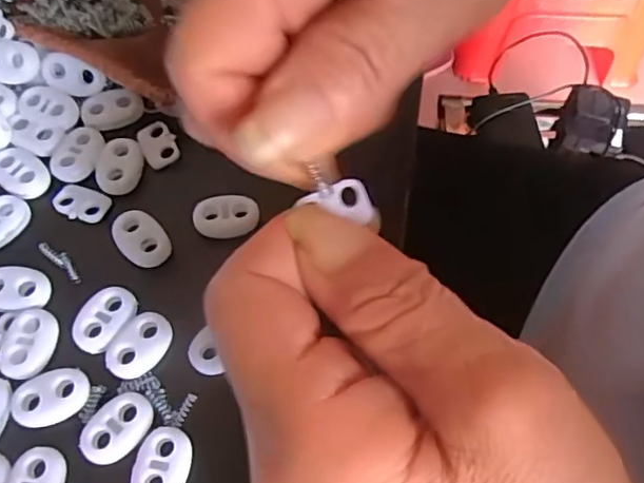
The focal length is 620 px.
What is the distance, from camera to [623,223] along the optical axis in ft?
1.152

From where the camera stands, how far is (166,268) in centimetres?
21.3

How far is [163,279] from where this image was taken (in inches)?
8.33

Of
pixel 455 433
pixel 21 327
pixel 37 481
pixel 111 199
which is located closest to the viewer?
pixel 455 433

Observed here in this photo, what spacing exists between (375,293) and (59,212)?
5.58 inches

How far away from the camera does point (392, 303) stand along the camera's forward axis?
5.00 inches

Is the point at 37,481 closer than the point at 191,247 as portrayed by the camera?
Yes

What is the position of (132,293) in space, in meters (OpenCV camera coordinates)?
(-0.063, 0.017, 0.207)

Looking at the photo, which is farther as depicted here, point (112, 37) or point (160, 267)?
point (112, 37)

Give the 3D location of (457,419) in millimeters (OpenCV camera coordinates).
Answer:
(25, 33, 112)

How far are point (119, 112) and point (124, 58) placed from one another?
2.0cm

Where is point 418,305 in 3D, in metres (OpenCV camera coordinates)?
(0.020, 0.013, 0.126)

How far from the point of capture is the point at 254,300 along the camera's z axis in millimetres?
130

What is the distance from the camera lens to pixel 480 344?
11.9 cm

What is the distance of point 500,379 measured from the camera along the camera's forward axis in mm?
113

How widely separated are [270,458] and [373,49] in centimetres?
8.8

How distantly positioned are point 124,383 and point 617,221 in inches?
11.51

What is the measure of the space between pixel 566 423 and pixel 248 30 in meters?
0.104

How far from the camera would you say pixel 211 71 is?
14.0 cm

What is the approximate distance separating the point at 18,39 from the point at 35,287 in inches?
3.85

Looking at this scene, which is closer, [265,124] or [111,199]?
[265,124]

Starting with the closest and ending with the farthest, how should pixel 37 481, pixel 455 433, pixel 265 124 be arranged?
pixel 455 433
pixel 265 124
pixel 37 481

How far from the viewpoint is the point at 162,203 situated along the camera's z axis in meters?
0.226
